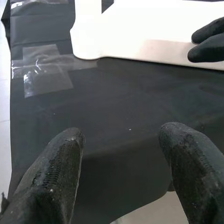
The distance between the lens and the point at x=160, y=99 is 0.24m.
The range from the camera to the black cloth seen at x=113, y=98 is 0.24m.
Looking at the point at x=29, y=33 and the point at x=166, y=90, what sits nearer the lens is the point at x=166, y=90.
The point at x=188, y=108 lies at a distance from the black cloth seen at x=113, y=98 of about 0.09m.
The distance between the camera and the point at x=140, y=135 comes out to 0.20m.
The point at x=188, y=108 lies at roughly 0.23m from the camera.
